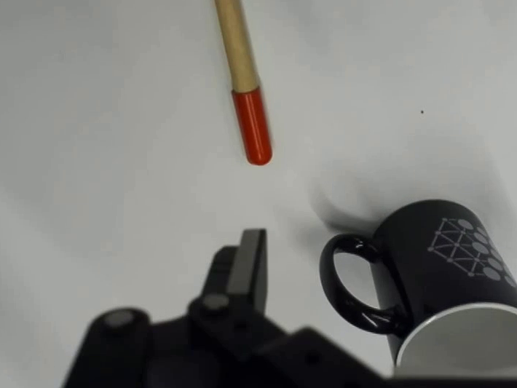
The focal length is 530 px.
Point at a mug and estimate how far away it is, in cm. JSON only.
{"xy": [473, 338], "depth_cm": 34.2}
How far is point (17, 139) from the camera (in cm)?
31.7
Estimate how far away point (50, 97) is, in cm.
30.5
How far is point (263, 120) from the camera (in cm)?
31.1
